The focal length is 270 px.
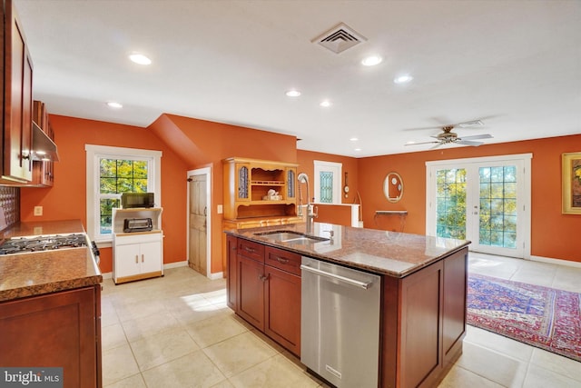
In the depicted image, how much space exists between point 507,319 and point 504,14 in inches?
116

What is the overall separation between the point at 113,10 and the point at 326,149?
5.40 m

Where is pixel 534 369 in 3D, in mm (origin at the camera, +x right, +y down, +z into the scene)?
(1897, 1364, 2113)

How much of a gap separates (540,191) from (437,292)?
500 centimetres

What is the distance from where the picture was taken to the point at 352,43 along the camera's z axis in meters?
1.87

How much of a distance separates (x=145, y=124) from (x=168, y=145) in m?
0.49

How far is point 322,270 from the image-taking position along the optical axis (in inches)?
72.8

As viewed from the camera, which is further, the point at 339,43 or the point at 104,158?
the point at 104,158

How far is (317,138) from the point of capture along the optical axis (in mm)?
5359

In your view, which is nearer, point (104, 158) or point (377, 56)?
point (377, 56)

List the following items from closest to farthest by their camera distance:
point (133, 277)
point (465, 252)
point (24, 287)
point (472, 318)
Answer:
point (24, 287) → point (465, 252) → point (472, 318) → point (133, 277)

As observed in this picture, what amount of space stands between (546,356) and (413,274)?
1.80 meters

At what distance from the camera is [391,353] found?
5.00 ft

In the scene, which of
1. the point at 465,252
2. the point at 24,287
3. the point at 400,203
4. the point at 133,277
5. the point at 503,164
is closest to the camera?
the point at 24,287

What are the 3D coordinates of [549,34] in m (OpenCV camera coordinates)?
(1.69, -1.04, 1.77)

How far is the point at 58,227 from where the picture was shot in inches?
122

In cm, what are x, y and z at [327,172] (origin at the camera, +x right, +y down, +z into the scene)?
(100, -59, 738)

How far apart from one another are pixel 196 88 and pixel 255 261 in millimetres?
1816

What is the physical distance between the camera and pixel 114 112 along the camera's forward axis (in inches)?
143

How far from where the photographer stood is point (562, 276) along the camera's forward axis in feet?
14.0

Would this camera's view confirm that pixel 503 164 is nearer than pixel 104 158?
No

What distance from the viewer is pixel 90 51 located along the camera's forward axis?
2025 mm

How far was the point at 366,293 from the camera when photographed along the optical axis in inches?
63.0
